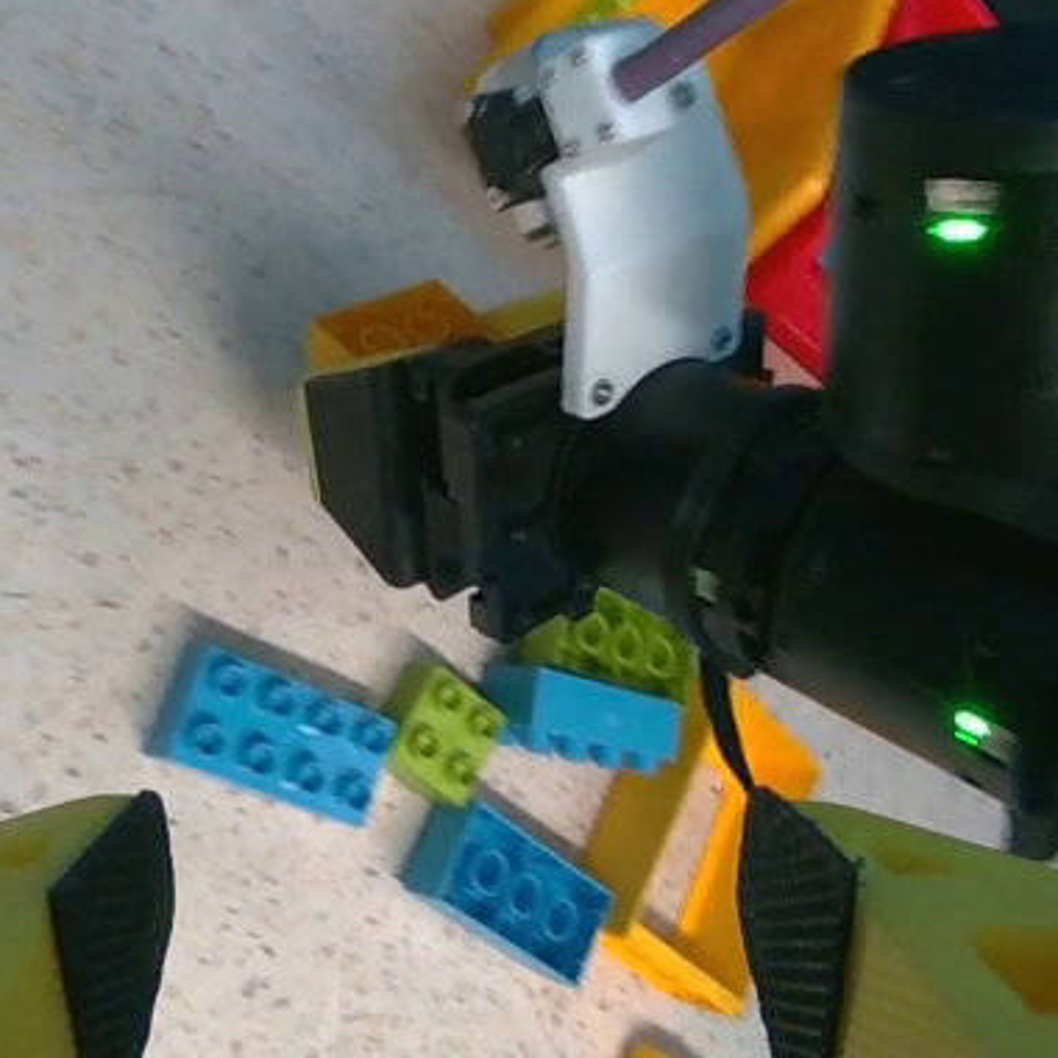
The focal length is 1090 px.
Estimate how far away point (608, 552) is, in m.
0.233
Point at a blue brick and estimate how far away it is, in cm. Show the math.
Location: (240, 722)
Opposite edges: (254, 790), (294, 680)
Size in pixels = sqrt((294 - 254)^2 + (790 - 680)^2) = 117 px
True size ≈ 3.1 cm
Distance from the camera = focal length * true size / size in pixels = 1090 * 3.1 / 117 = 28.9 cm
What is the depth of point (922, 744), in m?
0.185
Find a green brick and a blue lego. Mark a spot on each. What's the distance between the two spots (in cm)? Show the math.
Green brick: at (452, 728), depth ≈ 32.9 cm
Blue lego: at (508, 886), depth ≈ 33.0 cm
Gap in the image plane ≈ 5.2 cm
Depth gap = 33.0 - 32.9 = 0.1 cm
Distance = sqrt(gap in the image plane^2 + depth gap^2) = sqrt(5.2^2 + 0.1^2) = 5.2 cm
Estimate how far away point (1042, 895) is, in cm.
7.0
